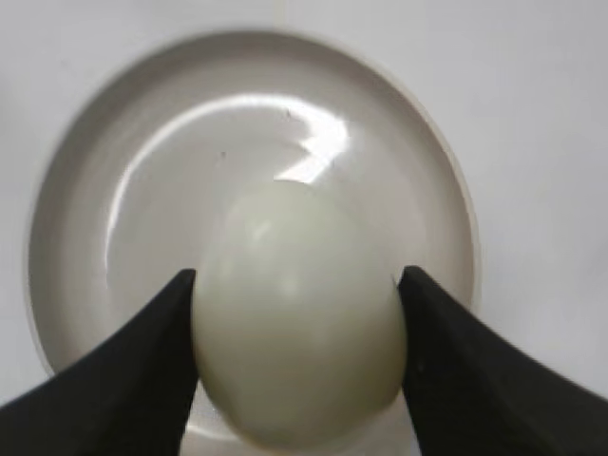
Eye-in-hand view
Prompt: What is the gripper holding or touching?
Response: It appears to be holding a pale greenish, rounded object between its two dark fingers.

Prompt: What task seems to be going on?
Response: The gripper seems to be picking up a pale rounded object from a round dish or placing it there.

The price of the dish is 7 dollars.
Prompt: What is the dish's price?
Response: The dish's price is 7 dollars.

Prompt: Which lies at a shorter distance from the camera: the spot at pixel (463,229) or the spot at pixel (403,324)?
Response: Closer: the spot at pixel (403,324)

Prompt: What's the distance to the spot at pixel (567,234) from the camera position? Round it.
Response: It's roughly 22 centimetres from the lens.

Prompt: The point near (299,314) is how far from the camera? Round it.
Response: Maybe 9 centimetres.

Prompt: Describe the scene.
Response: A blurry, pale greenish, rounded object sits between two dark gripper fingers. Behind it is a shiny, round, light grey-beige dish or plate. The dish rests on a pale, whitish surface.

